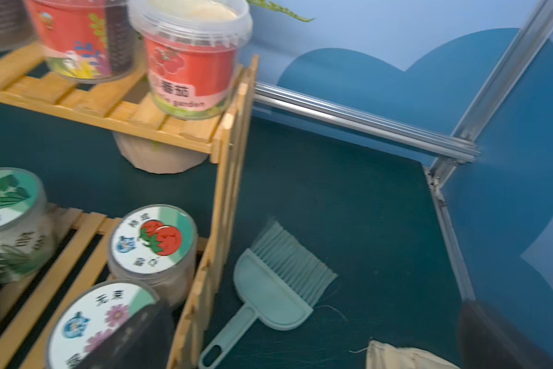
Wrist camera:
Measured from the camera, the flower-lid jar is two hundred sixty-two millimetres away.
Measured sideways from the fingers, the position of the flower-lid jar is one hundred eighty-six millimetres to the left.
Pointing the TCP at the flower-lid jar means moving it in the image down.
